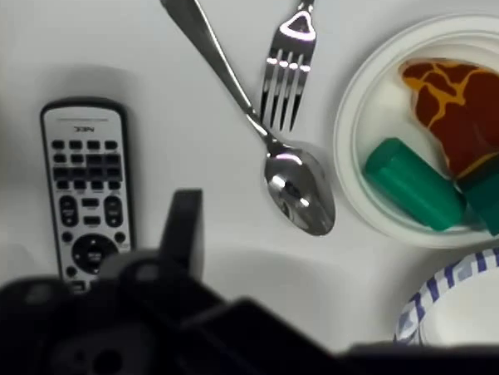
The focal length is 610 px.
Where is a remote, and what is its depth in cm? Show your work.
Pixel: (89, 195)
Endpoints: (50, 196), (128, 187)
Size in pixels = sqrt((128 - 50)^2 + (196 - 187)^2) = 79 px
Real size: about 4.9 cm
Distance = focal length * real size / size in pixels = 610 * 4.9 / 79 = 37.8 cm
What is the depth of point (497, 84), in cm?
36.2
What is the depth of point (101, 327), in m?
0.11
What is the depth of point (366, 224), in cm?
40.5
